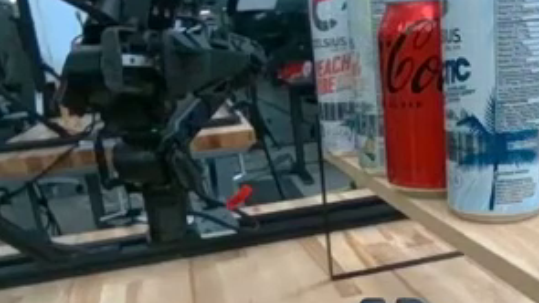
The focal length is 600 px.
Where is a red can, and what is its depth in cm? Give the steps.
Location: (410, 28)
Endpoints: (409, 1), (415, 190)
Size in pixels = sqrt((415 - 409)**2 + (190 - 1)**2) = 189 px
Real size ~ 11.5 cm
Distance = focal length * real size / size in pixels = 600 * 11.5 / 189 = 36.5 cm
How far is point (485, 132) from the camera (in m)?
0.31
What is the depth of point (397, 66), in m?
0.36
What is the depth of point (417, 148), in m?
0.37
